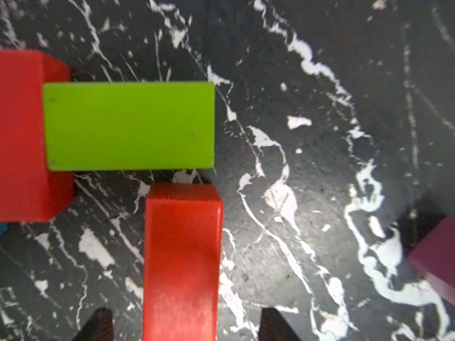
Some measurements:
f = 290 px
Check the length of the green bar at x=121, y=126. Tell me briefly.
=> Maybe 5.9 centimetres.
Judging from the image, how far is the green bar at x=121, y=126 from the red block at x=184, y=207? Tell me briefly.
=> About 3.6 centimetres apart.
